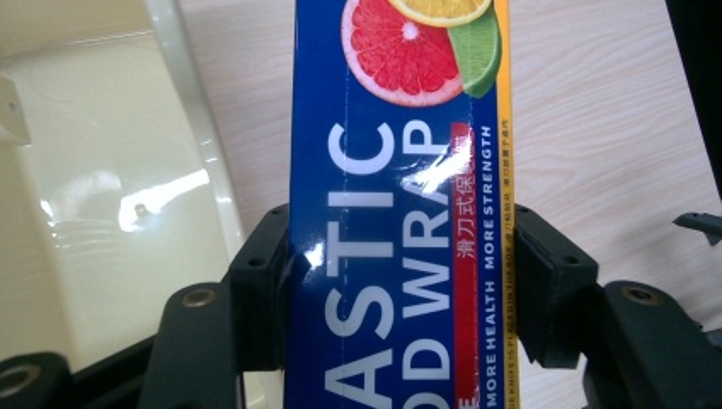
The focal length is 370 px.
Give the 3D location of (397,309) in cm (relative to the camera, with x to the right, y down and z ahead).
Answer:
(0.8, 2.3, 8.2)

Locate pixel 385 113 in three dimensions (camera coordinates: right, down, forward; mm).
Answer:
(6, -21, 87)

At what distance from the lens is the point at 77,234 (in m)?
0.288

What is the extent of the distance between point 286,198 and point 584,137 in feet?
1.070

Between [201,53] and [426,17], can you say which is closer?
[426,17]

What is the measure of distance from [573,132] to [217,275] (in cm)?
38.7

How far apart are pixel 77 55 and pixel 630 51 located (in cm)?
55.0

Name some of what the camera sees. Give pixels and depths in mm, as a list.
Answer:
- glossy wall (103, 196): 293 mm
- box (395, 212): 84 mm

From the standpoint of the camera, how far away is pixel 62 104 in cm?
28.8

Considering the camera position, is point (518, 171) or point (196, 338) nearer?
point (196, 338)

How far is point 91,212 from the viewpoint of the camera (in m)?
0.291

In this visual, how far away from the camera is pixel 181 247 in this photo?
0.305 meters

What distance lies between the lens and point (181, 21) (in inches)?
5.44

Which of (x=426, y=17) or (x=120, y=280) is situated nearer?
(x=426, y=17)

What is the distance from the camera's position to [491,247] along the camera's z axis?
3.35 inches

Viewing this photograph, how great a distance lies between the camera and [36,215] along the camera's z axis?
10.98 inches

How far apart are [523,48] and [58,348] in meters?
0.487

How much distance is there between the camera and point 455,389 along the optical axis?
80 millimetres
